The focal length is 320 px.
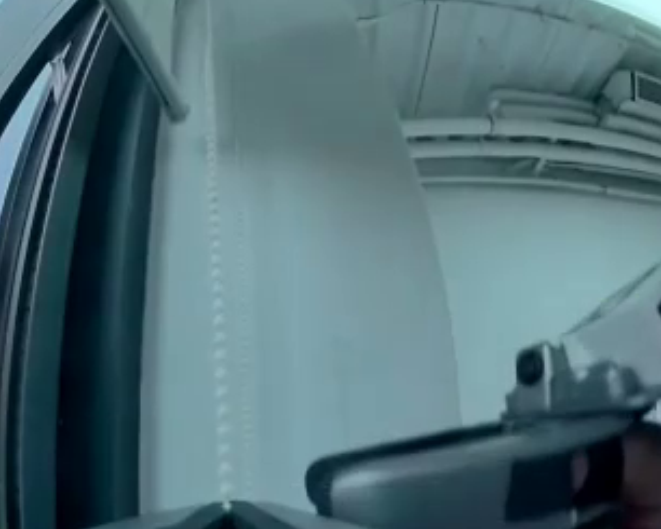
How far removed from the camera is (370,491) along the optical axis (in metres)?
0.093

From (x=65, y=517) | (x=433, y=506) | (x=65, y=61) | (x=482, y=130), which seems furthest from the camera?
(x=482, y=130)

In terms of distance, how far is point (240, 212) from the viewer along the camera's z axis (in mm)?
268

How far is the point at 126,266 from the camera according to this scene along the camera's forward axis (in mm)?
214

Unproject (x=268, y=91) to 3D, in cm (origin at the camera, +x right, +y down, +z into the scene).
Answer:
(-5.3, -17.9, 32.8)

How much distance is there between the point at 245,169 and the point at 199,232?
0.232 feet

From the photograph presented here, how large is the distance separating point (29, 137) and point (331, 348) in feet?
1.299

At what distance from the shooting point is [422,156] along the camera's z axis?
1999 mm

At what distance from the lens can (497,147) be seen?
1992 mm

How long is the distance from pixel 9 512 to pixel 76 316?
0.474 feet

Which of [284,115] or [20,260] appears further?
[284,115]

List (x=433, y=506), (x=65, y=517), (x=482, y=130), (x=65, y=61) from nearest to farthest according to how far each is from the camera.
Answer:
1. (x=433, y=506)
2. (x=65, y=517)
3. (x=65, y=61)
4. (x=482, y=130)

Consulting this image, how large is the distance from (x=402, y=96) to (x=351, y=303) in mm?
2030

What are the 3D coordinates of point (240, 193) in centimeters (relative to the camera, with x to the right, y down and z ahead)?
(-7.3, -6.3, 27.6)

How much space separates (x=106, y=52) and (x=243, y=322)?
0.321 meters

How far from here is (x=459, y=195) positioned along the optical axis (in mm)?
2212

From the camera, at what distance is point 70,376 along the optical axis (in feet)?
0.545

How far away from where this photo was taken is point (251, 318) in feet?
0.759

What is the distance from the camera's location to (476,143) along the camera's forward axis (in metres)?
1.990

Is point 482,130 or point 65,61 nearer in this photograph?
point 65,61

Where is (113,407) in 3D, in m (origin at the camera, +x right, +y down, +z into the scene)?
(-0.140, 0.091, 0.166)

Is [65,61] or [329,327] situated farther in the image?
[65,61]

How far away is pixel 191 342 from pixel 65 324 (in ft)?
0.320
